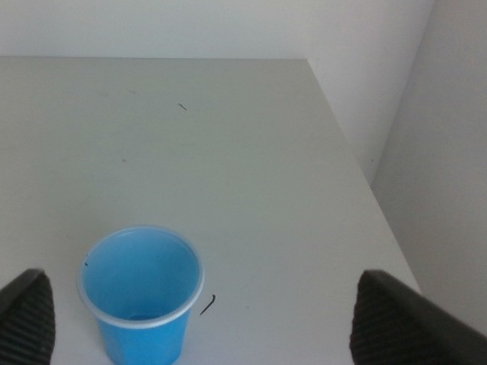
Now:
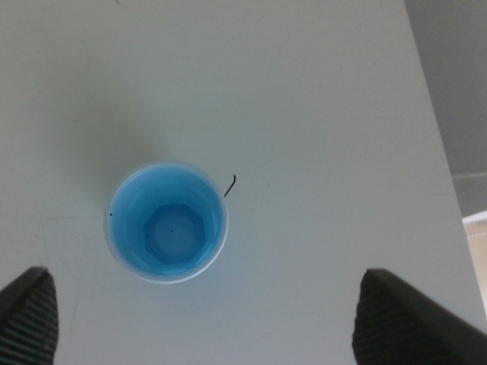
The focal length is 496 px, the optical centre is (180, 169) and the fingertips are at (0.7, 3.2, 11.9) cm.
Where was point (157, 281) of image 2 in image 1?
[131, 326]
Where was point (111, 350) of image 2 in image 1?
out of view
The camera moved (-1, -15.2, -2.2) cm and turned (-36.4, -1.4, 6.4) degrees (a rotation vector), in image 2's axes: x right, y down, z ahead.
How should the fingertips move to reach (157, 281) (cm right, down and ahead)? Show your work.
Match in image 1: (131, 326)
Lens distortion: small
Corrected for the turn = (131, 326) rotated by (36.4, 1.4, -6.4) degrees = (143, 4)
Disparity in y = 4 − 281 = -277 px
Pixels from centre = 4 − 169 = -165 px
Depth = (focal length × move down − pixels from centre × move ahead) ÷ disparity = (496 × (-15.2) − (-165) × (-2.2)) ÷ (-277) = (-7539.2 − 363) ÷ (-277) = -7902.2 ÷ (-277) = 28.5 cm
Right of the camera = (x − centre x) × depth ÷ focal length = (157 − 180) × 28.5 ÷ 496 = -1.3 cm
Down from the camera = (y − centre y) × depth ÷ focal length = (281 − 169) × 28.5 ÷ 496 = 6.4 cm
Offset = (right, down, depth) − fingertips = (-1.3, 6.4, 28.5) − (0.7, 3.2, 11.9) = (-2.0, 3.2, 16.6) cm
If I closed now, would that point be between the fingertips? no
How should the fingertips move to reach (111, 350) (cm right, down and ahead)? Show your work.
Match in image 1: out of view, so can't triangulate
Estimated depth ≈ 35.0 cm
Right of the camera = (x − centre x) × depth ÷ focal length = (111 − 180) × 35.0 ÷ 496 = -4.9 cm
Down from the camera = (y − centre y) × depth ÷ focal length = (350 − 169) × 35.0 ÷ 496 = 12.8 cm
Offset = (right, down, depth) − fingertips = (-4.9, 12.8, 35.0) − (0.7, 3.2, 11.9) = (-5.6, 9.6, 23.1) cm
If I closed now, would that point be between the fingertips? no
